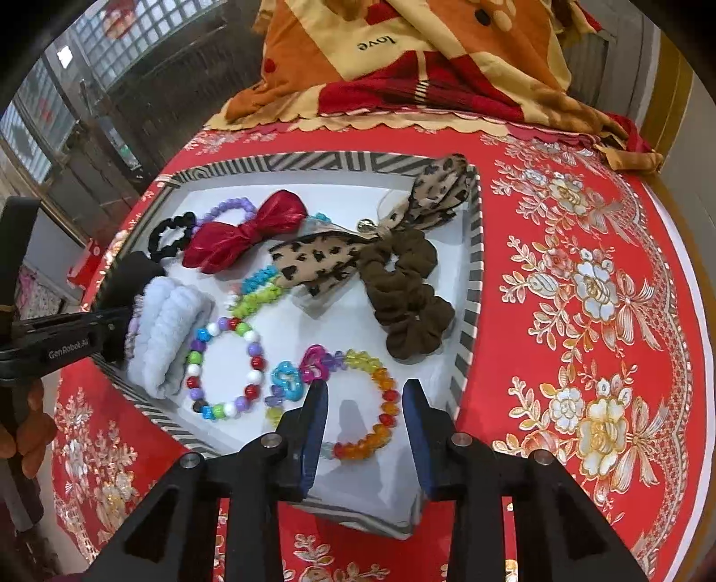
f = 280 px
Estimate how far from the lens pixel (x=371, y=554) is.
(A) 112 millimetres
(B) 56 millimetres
(A) 112 millimetres
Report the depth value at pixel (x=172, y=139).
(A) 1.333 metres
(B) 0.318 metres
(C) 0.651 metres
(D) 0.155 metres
(C) 0.651 metres
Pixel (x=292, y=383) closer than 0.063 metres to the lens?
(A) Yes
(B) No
(B) No
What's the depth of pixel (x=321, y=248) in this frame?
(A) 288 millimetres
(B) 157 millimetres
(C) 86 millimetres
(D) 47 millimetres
(B) 157 millimetres
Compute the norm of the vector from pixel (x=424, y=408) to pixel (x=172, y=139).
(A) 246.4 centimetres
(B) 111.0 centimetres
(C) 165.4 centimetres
(B) 111.0 centimetres
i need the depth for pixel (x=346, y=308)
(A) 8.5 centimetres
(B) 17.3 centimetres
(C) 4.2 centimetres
(B) 17.3 centimetres
